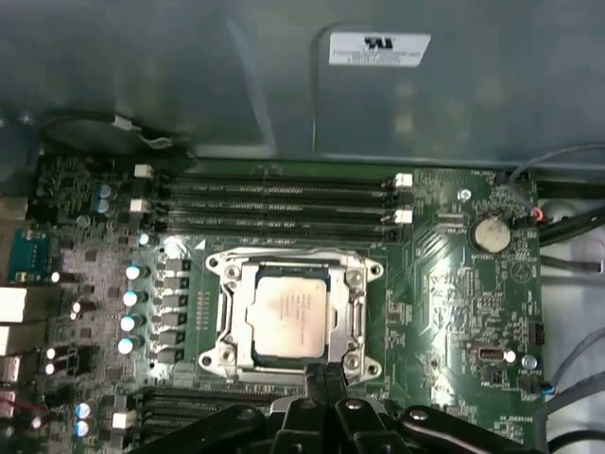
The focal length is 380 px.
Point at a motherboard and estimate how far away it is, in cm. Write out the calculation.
Pixel: (204, 278)
Opposite edges: (44, 303), (540, 303)
Size in pixels = 540 - 44 = 496 px
True size ≈ 28.4 cm
Distance from the camera = focal length * true size / size in pixels = 380 * 28.4 / 496 = 21.8 cm
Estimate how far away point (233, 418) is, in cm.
10.1
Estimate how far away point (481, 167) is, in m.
0.223
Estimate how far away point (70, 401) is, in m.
0.211
